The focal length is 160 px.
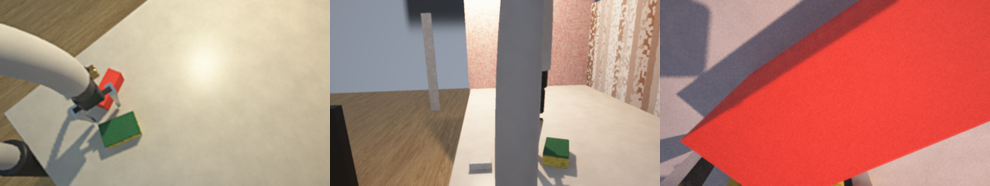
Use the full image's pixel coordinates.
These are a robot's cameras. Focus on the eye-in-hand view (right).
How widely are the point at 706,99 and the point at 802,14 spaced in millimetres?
71

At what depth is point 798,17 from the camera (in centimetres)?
7.3

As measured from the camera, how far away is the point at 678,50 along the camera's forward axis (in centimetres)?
7.9

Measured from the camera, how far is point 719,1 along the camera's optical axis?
0.229ft

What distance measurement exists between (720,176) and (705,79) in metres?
0.08

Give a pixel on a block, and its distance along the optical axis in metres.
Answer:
[855,95], 0.037 metres

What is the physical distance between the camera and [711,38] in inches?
3.02

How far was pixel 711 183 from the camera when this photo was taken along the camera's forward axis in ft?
0.41

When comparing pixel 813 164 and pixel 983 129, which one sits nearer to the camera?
pixel 813 164

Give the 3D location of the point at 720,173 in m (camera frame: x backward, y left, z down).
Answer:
(-0.121, 0.077, 0.060)

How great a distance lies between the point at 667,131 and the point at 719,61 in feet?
0.21

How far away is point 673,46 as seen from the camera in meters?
0.08

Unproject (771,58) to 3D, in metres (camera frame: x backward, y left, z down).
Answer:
(-0.082, 0.027, -0.017)

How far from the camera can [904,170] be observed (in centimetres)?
12.4

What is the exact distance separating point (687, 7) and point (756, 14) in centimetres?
2.9

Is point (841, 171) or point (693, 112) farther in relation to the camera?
point (693, 112)

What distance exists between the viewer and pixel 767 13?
2.85 inches

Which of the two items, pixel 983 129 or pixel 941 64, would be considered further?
pixel 983 129
